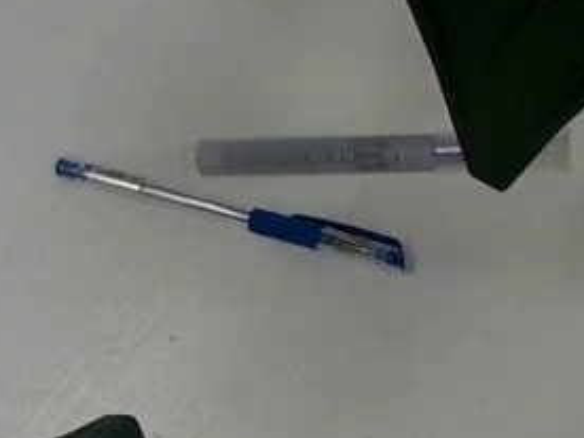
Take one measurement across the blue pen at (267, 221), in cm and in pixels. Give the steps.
Actual span ≈ 14.8 cm
Edges: (55, 167), (408, 257)
Apparent span = √((408 - 55)² + (257 - 167)²) = 364 px
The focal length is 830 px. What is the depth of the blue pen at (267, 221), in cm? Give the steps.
Distance from the camera = focal length × actual span / apparent span = 830 × 14.8 / 364 = 33.7 cm
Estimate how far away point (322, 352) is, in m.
0.330
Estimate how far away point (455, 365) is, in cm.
33.0
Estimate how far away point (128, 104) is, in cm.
34.5
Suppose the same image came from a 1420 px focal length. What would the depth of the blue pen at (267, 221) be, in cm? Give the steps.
Distance from the camera = focal length × actual span / apparent span = 1420 × 14.8 / 364 = 57.7 cm
